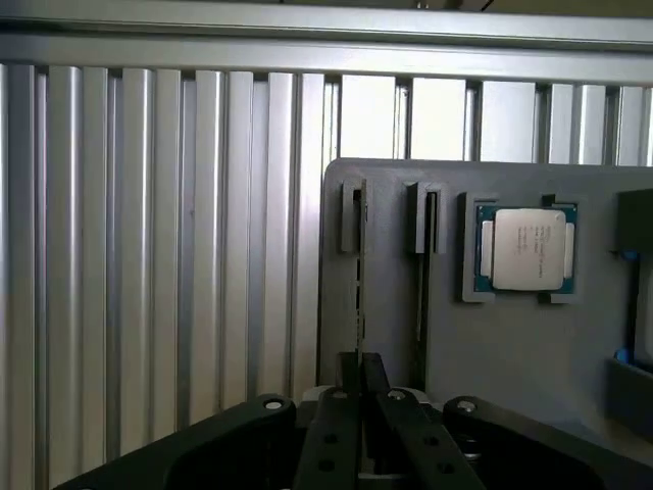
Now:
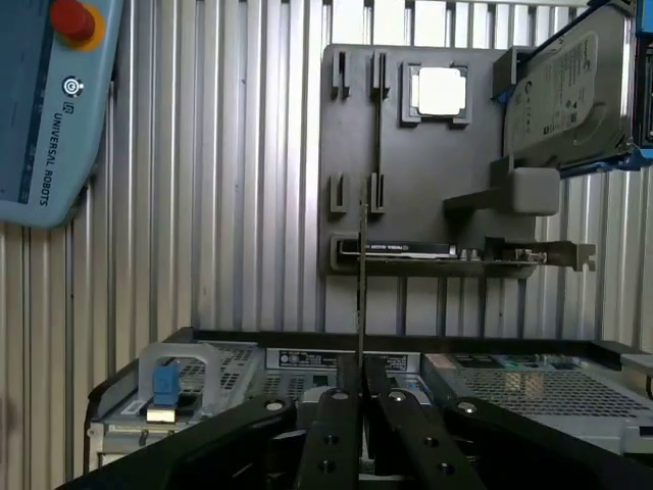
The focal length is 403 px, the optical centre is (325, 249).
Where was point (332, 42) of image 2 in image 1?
[340, 150]
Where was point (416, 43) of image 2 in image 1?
[485, 152]
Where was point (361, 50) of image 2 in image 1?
[391, 170]
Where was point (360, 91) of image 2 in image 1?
[389, 239]
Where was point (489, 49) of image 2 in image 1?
[610, 166]
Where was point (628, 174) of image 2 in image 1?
out of view
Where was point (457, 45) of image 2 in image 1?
[553, 155]
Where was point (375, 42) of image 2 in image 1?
[415, 151]
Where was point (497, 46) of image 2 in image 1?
[620, 156]
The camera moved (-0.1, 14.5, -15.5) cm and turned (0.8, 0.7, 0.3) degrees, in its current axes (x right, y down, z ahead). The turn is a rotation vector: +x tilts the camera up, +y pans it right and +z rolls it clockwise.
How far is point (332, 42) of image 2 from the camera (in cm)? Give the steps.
In image 1: (340, 150)
Lens distortion: small
Corrected for the turn = (340, 150) rotated by (-0.8, -0.7, -0.3) degrees = (335, 156)
Shift in y = 156 - 42 = 114 px
Pixels from centre = 156 - 249 = -93 px
Depth = (focal length × move down - pixels from centre × move ahead) / shift = (403 × 14.5 - (-93) × (-15.5)) / 114 = (5843.5 - 1441.5) / 114 = 4402 / 114 = 38.6 cm
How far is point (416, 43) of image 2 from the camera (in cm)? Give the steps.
In image 1: (485, 152)
Lens distortion: small
Corrected for the turn = (485, 152) rotated by (-0.8, -0.7, -0.3) degrees = (478, 158)
Shift in y = 158 - 43 = 115 px
Pixels from centre = 158 - 249 = -91 px
Depth = (focal length × move down - pixels from centre × move ahead) / shift = (403 × 14.5 - (-91) × (-15.5)) / 115 = (5843.5 - 1410.5) / 115 = 4433 / 115 = 38.5 cm
